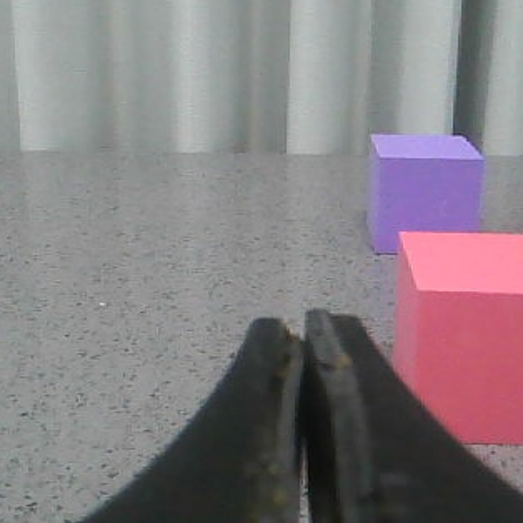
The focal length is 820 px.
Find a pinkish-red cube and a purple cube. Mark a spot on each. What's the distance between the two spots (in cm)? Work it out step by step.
Pinkish-red cube: at (490, 335), depth ≈ 29.4 cm
Purple cube: at (425, 190), depth ≈ 47.4 cm
Offset across the image ≈ 5.1 cm
Depth offset = 47.4 - 29.4 = 18.0 cm
Total distance = √(offset across the image² + depth offset²) = √(5.1² + 18.0²) = 18.7 cm
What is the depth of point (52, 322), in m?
0.393
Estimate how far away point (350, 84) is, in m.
0.705
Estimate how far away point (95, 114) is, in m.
0.719
